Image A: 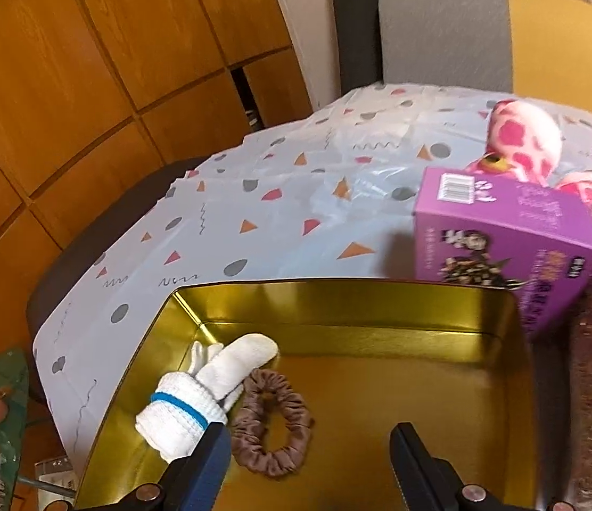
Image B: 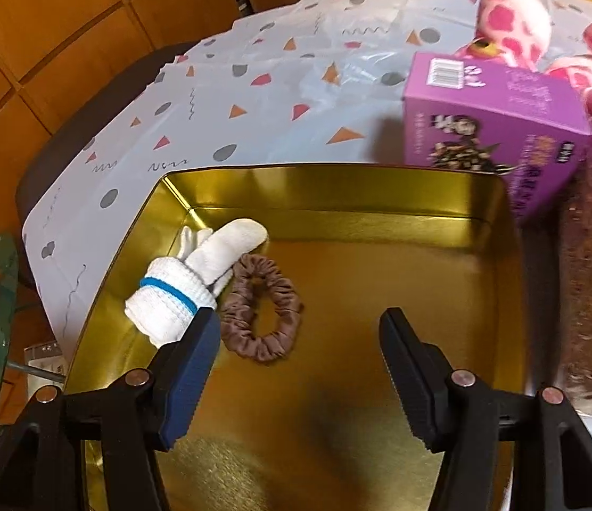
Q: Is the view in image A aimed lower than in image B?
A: no
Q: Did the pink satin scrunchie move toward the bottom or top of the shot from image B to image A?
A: bottom
